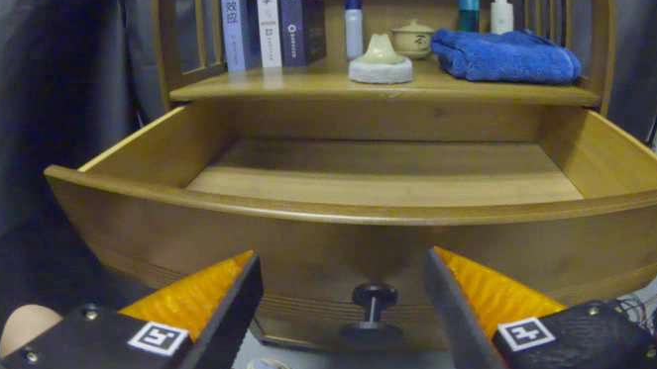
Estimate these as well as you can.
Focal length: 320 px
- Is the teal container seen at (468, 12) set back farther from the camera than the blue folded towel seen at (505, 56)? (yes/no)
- Yes.
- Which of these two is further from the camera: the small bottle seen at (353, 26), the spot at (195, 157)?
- The small bottle seen at (353, 26).
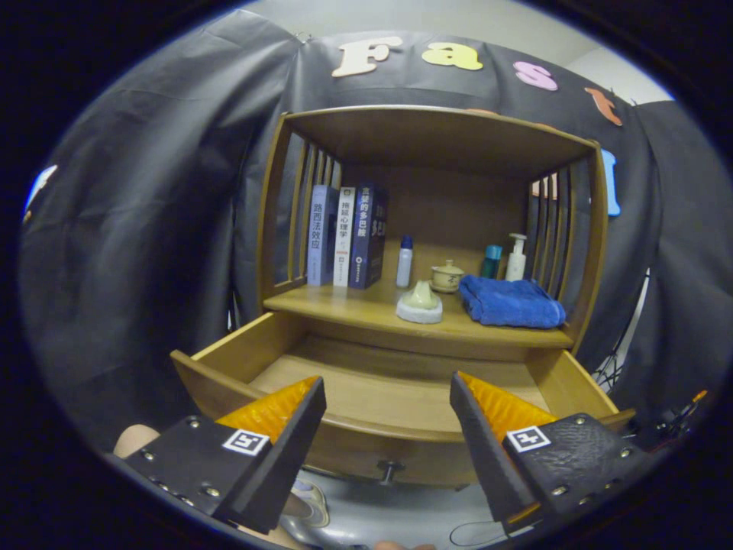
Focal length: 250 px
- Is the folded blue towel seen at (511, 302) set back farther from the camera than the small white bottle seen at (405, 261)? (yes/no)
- No.
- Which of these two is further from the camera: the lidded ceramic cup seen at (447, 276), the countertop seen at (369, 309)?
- The lidded ceramic cup.
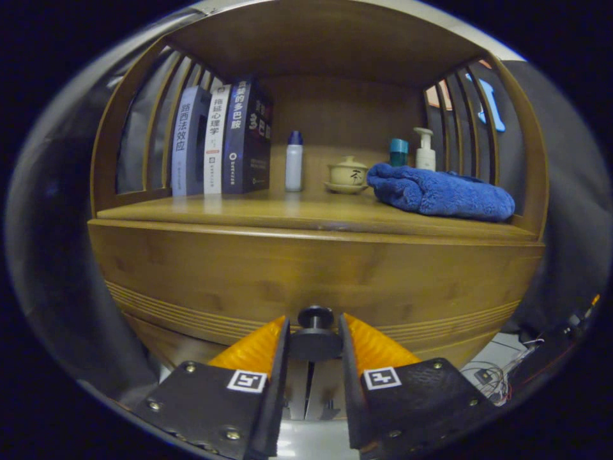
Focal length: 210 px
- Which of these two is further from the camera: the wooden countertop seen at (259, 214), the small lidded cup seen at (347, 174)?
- The small lidded cup.
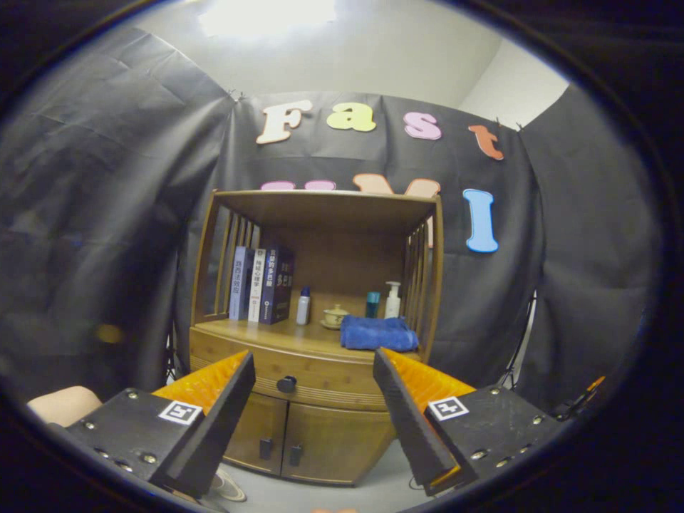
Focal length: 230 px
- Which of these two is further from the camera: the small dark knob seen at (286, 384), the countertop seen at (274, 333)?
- The countertop.
